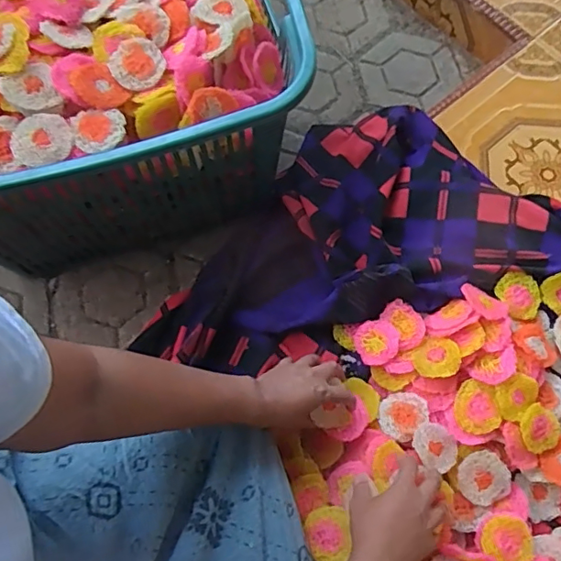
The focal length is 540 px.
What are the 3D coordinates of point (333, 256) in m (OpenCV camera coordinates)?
(0.077, -0.035, 0.784)

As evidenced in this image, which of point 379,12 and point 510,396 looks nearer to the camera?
point 510,396

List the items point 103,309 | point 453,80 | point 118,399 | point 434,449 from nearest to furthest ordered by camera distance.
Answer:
point 118,399 < point 434,449 < point 103,309 < point 453,80

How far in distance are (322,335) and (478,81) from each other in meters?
0.521

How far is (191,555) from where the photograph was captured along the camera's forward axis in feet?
1.704

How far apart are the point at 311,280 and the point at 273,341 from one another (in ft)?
0.339

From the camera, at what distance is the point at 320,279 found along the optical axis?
77.7cm

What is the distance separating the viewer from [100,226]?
77.9 cm

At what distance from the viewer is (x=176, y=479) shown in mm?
548

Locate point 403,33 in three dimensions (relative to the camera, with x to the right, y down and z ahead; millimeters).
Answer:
(242, -483, 1067)

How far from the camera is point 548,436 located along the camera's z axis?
2.231ft

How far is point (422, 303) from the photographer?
0.735m

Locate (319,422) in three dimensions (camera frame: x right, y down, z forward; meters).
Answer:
(0.048, 0.176, 0.665)

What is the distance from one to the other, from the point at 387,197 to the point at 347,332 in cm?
20.6

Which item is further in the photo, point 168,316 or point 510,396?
point 168,316

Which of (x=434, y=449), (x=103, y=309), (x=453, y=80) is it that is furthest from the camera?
(x=453, y=80)

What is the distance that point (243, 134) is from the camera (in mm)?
668

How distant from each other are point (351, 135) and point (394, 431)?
0.470 meters

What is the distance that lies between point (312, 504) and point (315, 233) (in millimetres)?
379

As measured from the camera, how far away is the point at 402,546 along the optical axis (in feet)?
1.700

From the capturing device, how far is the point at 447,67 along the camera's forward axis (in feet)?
3.398

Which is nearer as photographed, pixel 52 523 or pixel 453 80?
pixel 52 523

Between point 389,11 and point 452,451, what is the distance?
2.803ft
